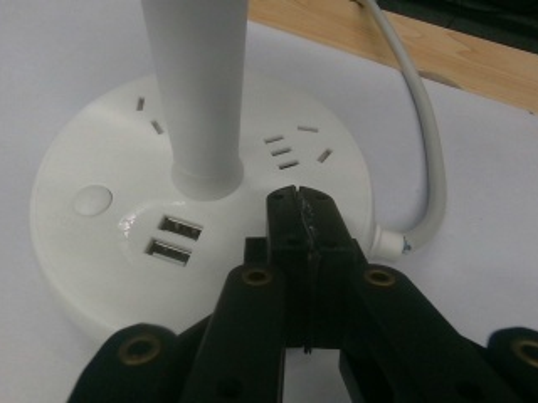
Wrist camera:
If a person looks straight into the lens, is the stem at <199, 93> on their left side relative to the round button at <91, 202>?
yes
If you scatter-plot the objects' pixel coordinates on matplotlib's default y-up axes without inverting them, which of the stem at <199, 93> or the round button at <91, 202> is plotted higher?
the round button
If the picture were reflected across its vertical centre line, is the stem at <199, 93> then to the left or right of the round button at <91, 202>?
left
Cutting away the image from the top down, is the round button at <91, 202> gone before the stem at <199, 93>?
no
